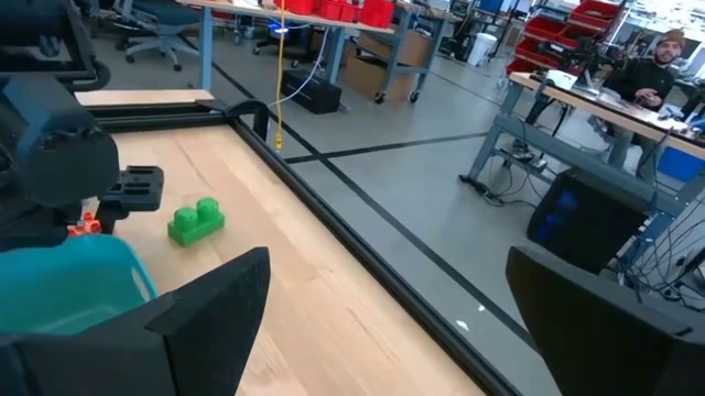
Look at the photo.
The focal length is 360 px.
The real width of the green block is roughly 4.1 centimeters.
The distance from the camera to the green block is 43.8 centimeters.
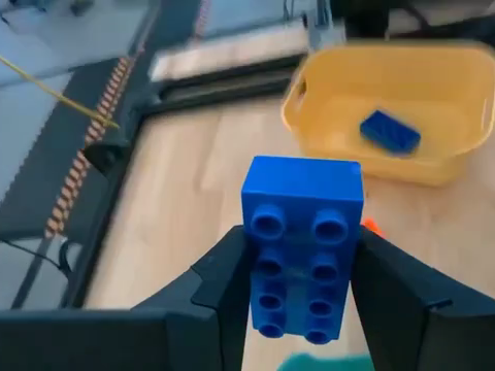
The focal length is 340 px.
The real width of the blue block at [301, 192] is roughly 2.7 centimeters.
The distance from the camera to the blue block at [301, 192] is 8.8 centimeters.
